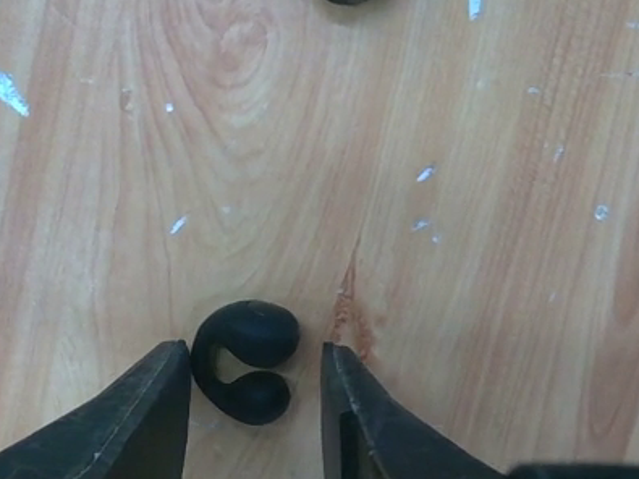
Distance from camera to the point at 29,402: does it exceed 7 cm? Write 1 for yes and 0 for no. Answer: 1
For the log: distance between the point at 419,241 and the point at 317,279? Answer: 2.4 cm
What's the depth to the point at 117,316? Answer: 15.1 cm
